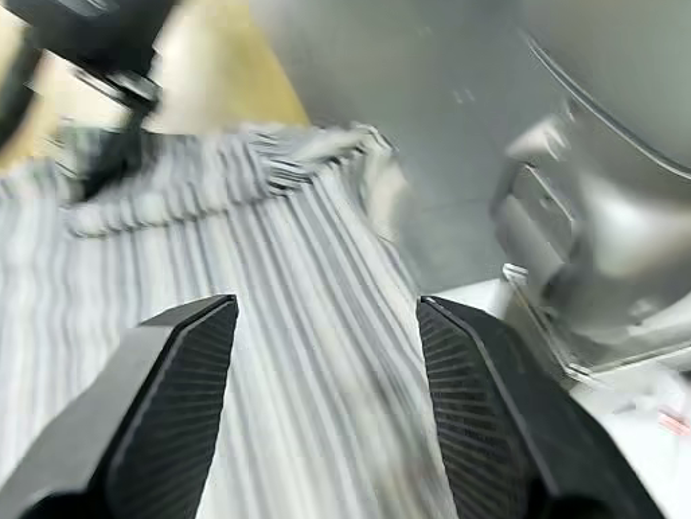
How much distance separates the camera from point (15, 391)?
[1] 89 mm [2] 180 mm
[2] 180 mm
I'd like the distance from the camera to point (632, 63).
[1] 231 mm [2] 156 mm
[2] 156 mm
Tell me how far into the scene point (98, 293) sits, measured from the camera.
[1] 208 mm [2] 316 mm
[1] 208 mm
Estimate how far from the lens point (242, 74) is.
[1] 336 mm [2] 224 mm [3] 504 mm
[1] 336 mm
